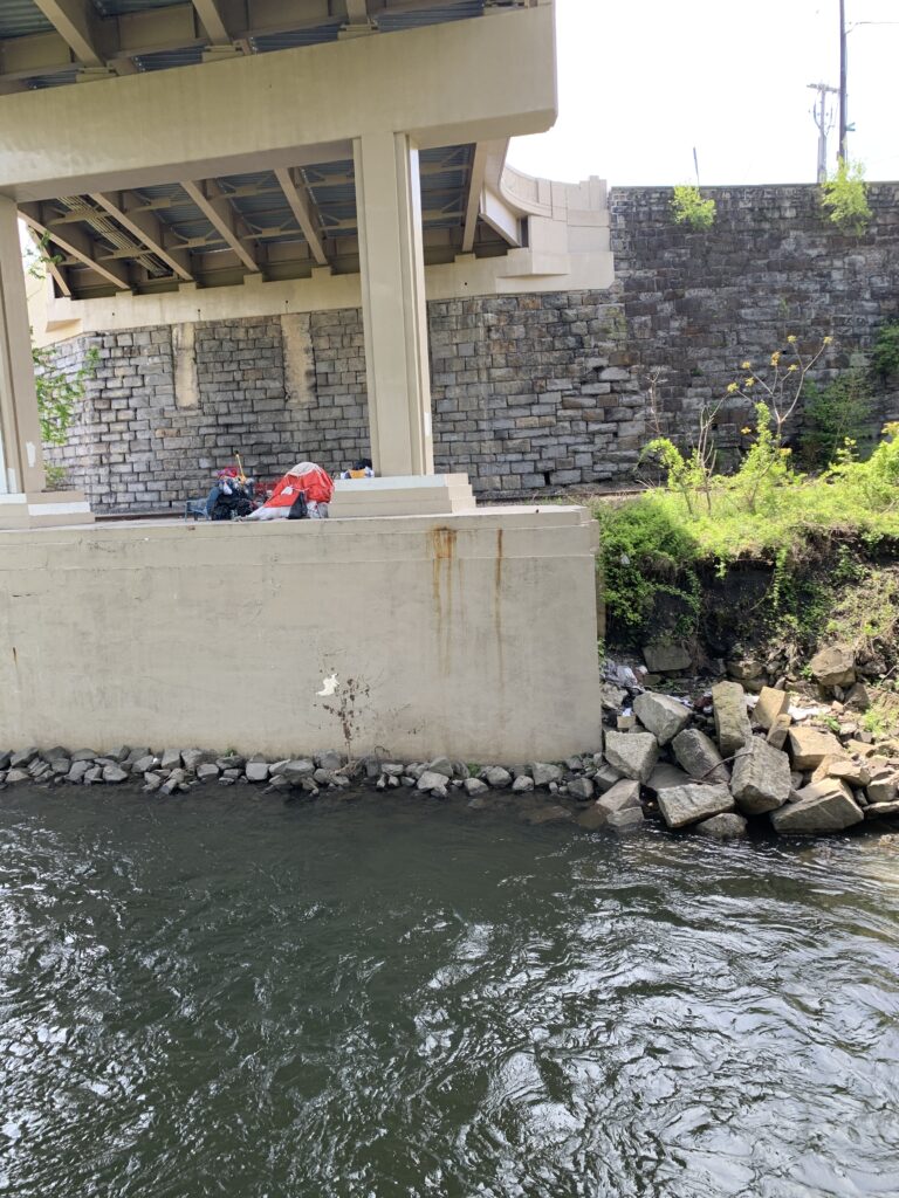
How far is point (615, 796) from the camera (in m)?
5.555
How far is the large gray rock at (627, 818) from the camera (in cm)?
544.5
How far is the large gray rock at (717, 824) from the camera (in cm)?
522.7
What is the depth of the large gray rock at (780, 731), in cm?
572.7
